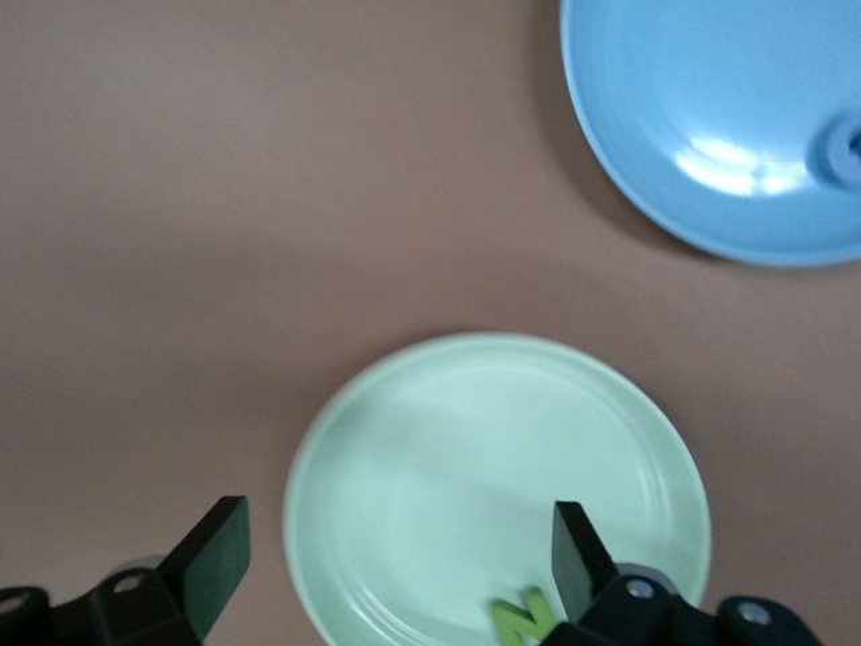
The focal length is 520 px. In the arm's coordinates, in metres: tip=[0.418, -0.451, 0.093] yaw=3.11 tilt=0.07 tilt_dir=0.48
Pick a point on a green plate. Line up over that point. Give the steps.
Green plate: at (428, 474)
Spot straight below the gripper: (426, 429)
Gap right in the picture ≈ 0.000 m
Gap up in the picture ≈ -0.024 m
Picture right, in the arm's axes = (cos(yaw), sin(yaw)) = (cos(3.11), sin(3.11)) = (-1.000, 0.032)
Picture up, in the arm's axes = (-sin(yaw), cos(yaw)) = (-0.032, -1.000)
Move = gap right · picture right + gap up · picture up = 0.000 · (-1.000, 0.032) + (-0.024) · (-0.032, -1.000) = (0.001, 0.024) m
Goal = tip + move = (0.418, -0.451) + (0.001, 0.024) = (0.419, -0.427) m
Length of the move = √(0.001² + 0.024²) = 0.024 m
Lined up to begin with (within 0.02 m)? 0.024 ≥ 0.02, so no
